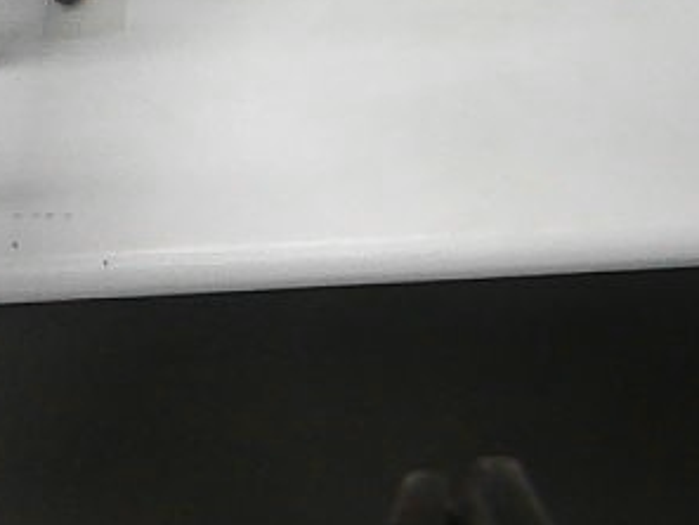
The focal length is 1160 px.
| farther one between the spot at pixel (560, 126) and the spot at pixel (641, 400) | the spot at pixel (641, 400) |
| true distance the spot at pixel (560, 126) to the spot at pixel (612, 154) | 2.1 cm |
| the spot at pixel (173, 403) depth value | 120.3 cm |
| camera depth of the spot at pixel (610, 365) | 115.5 cm |
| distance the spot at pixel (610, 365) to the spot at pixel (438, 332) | 17.8 cm |
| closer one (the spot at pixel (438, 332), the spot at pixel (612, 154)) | the spot at pixel (612, 154) |
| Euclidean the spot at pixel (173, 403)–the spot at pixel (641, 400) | 47.1 cm |
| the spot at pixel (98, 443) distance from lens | 120.0 cm |
